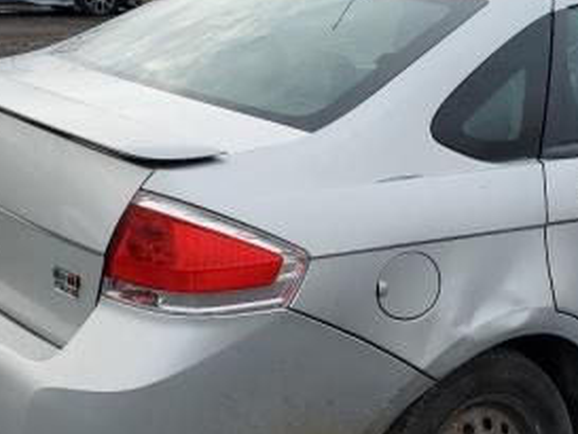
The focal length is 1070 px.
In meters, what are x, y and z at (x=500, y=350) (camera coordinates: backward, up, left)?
(-2.60, -0.33, -0.52)

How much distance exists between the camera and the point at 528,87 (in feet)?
8.87

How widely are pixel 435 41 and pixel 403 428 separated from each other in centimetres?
96

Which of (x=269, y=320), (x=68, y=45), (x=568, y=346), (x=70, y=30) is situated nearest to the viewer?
(x=269, y=320)

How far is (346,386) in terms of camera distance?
228cm

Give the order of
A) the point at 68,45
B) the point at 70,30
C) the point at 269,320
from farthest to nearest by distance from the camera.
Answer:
the point at 70,30 → the point at 68,45 → the point at 269,320

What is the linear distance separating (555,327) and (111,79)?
1.37 meters

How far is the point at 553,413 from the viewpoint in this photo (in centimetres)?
273

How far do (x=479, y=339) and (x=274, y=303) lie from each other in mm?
540

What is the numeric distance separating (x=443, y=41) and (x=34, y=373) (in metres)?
1.24

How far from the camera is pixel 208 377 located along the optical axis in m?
2.18

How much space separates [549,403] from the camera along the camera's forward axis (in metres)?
2.72

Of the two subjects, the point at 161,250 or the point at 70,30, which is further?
the point at 70,30

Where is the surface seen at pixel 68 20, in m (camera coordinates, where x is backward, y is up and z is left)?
(-18.15, 3.18, 3.51)

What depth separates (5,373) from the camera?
2.44 m

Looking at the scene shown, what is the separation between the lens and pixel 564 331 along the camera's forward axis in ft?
8.66

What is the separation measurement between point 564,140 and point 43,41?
1249 cm

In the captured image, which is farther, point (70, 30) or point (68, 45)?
point (70, 30)

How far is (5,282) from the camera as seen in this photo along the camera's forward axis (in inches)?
104

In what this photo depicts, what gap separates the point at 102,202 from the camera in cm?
232

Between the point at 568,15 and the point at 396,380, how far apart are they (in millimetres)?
1178

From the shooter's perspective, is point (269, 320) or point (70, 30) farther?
point (70, 30)

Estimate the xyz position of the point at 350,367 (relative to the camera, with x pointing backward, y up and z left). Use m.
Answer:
(-2.28, -0.32, -0.13)
